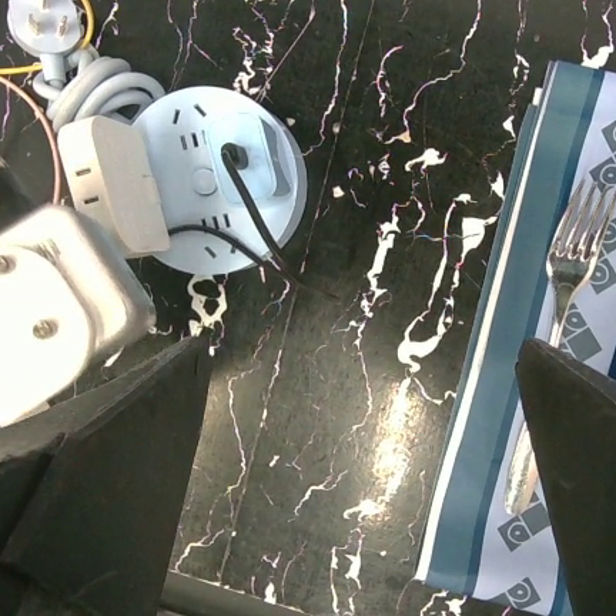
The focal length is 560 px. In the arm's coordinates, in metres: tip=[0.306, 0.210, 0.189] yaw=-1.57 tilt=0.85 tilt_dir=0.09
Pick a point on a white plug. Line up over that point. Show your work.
White plug: pixel (42, 17)
Going straight down, the gripper lands at: (399, 304)
Error right in the picture ≈ -0.193 m
Error up in the picture ≈ 0.161 m
Picture right, in the arm's axes = (cos(yaw), sin(yaw)) = (cos(-1.57), sin(-1.57)) = (0.001, -1.000)
Picture up, in the arm's axes = (-sin(yaw), cos(yaw)) = (1.000, 0.001)
Move = error right × picture right + error up × picture up = -0.193 × (0.001, -1.000) + 0.161 × (1.000, 0.001) = (0.161, 0.193) m
New position = tip + move = (0.306, 0.210) + (0.161, 0.193) = (0.467, 0.403) m
Distance to move = √(0.161² + 0.193²) = 0.251 m
Lined up to begin with (within 0.02 m)? 0.251 ≥ 0.02, so no
